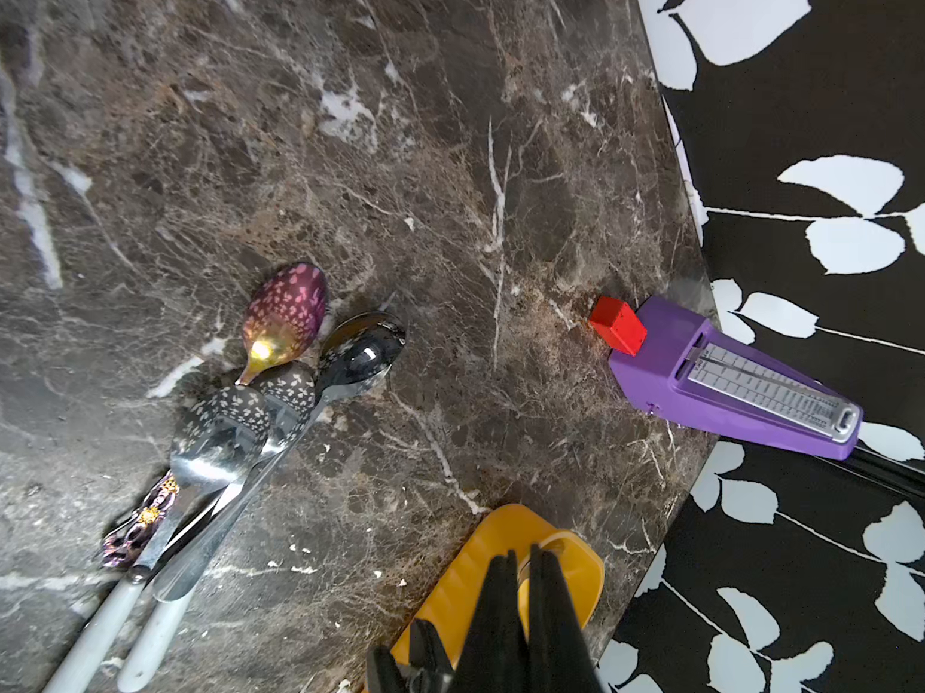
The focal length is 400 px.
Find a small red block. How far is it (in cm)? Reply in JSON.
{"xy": [616, 321], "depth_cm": 37.0}
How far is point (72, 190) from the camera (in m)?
0.159
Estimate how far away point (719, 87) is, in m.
0.370
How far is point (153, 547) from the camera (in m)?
0.196
